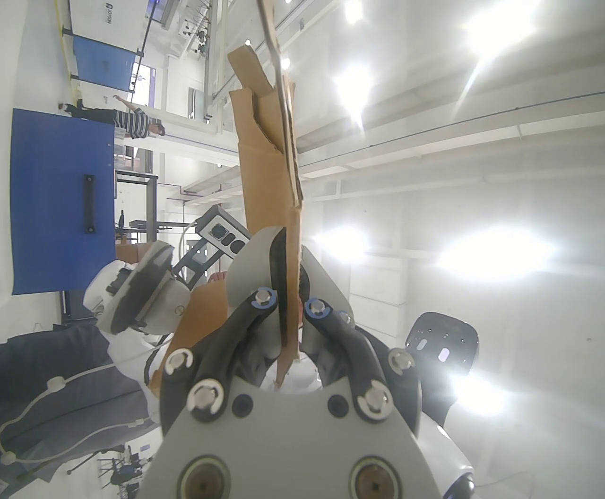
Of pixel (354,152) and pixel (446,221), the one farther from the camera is pixel (354,152).
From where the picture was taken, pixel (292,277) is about 0.10 metres away.
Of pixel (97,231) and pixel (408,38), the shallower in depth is pixel (97,231).
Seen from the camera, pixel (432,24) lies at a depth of 3.04 metres.
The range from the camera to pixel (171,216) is 7.19 metres.
